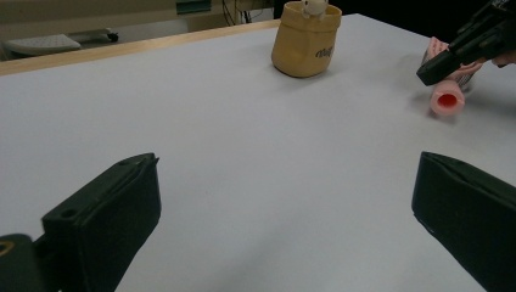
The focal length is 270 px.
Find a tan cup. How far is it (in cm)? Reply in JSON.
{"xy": [306, 35], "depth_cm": 31.4}
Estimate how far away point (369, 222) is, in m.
0.187
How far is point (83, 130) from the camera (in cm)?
23.2
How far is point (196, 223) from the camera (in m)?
0.174
